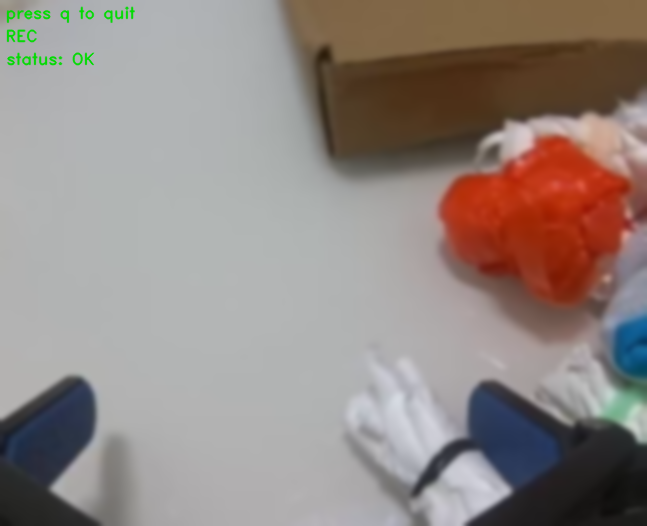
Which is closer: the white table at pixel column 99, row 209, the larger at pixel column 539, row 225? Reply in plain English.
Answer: Pretty sure it's the larger.
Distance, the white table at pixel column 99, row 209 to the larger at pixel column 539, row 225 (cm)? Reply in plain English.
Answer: 17.3 centimetres or so.
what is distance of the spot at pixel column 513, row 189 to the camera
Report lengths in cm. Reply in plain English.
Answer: Its depth is about 16.8 centimetres.
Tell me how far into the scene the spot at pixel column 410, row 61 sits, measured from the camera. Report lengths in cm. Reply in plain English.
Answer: It's 19.6 centimetres away.
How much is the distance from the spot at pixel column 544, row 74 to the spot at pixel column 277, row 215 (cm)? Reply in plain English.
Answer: roughly 11.7 centimetres
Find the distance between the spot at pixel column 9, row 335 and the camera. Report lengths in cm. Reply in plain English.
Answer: 19.3 centimetres or so.
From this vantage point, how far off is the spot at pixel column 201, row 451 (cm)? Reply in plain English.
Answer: 16.1 centimetres or so.
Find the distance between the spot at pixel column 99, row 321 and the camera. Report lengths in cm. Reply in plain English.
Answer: I'd estimate 19.4 centimetres.
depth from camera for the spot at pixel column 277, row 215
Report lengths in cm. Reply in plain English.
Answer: The spot at pixel column 277, row 215 sits about 21.9 centimetres away.
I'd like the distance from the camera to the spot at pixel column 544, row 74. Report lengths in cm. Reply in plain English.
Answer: Roughly 20.3 centimetres from the viewpoint.
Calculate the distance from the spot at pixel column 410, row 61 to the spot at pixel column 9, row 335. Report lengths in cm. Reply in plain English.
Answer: I get 17.7 centimetres.
